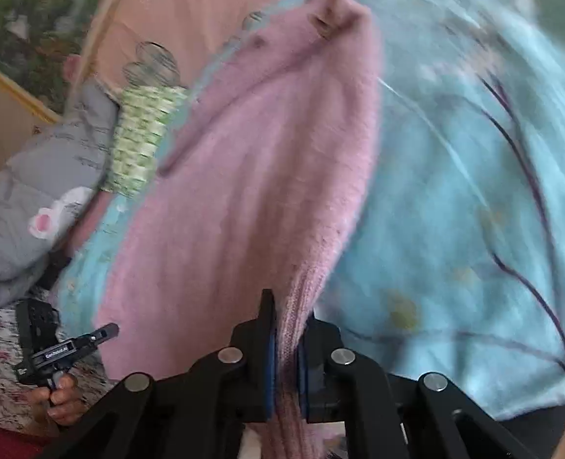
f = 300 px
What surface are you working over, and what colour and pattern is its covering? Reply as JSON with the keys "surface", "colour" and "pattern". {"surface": "bed", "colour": "teal blue", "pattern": "floral or branching"}
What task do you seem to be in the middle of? Folding or spreading a pink cloth
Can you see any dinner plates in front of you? No
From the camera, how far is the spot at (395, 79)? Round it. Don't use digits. sixteen centimetres
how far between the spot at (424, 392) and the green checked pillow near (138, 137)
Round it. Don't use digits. ninety-two centimetres
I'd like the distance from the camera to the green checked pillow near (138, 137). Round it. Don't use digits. eighty centimetres
